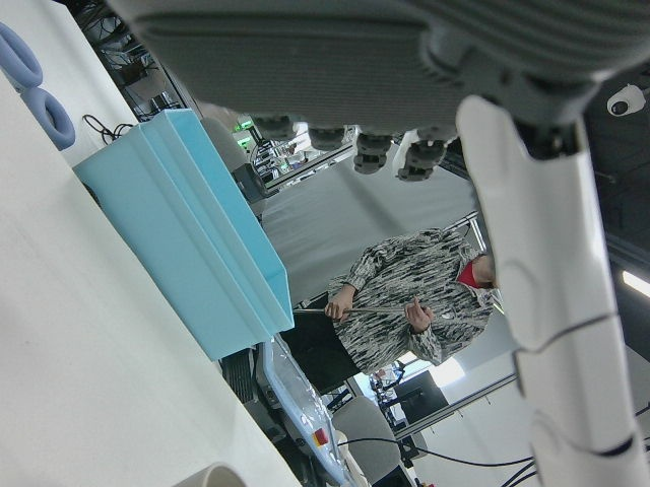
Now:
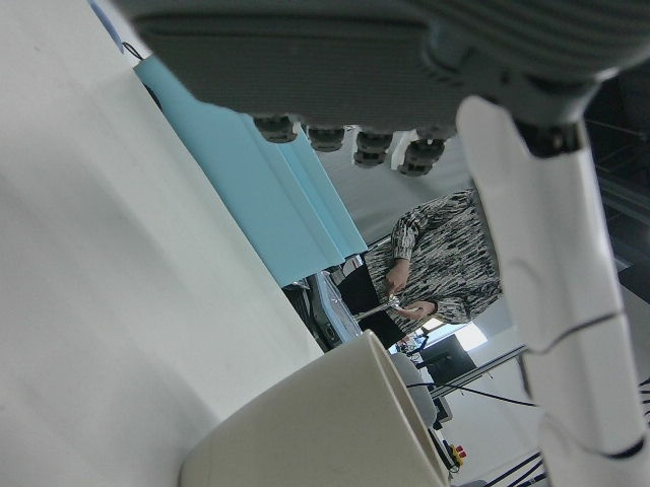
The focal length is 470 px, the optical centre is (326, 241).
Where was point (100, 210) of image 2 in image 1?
[5, 342]
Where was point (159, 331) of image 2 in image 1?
[51, 450]
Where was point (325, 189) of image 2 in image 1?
[253, 274]
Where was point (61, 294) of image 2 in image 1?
out of view
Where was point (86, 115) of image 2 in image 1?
[8, 243]
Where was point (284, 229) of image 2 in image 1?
[215, 310]
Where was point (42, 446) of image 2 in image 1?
out of view
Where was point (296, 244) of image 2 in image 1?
[226, 322]
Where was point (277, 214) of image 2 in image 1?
[208, 296]
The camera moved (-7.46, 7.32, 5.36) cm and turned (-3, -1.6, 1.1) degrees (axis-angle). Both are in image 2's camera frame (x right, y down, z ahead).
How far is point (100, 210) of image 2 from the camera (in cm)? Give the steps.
In image 1: (5, 342)
Lens distortion: small
Corrected for the turn = (5, 342) rotated by (3, 1.6, -1.1) degrees = (29, 321)
Parallax in y = 321 − 210 = 111 px
Pixels from centre = 321 − 241 = 80 px
Depth = (focal length × move down − pixels from centre × move ahead) ÷ parallax = (470 × 7.32 − 80 × 5.36) ÷ 111 = (3440.4 − 428.8) ÷ 111 = 3011.6 ÷ 111 = 27.1 cm
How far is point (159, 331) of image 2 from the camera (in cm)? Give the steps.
In image 1: (51, 450)
Lens distortion: small
Corrected for the turn = (51, 450) rotated by (3, 1.6, -1.1) degrees = (78, 423)
Parallax in y = 423 − 331 = 92 px
Pixels from centre = 423 − 241 = 182 px
Depth = (focal length × move down − pixels from centre × move ahead) ÷ parallax = (470 × 7.32 − 182 × 5.36) ÷ 92 = (3440.4 − 975.52) ÷ 92 = 2464.88 ÷ 92 = 26.8 cm
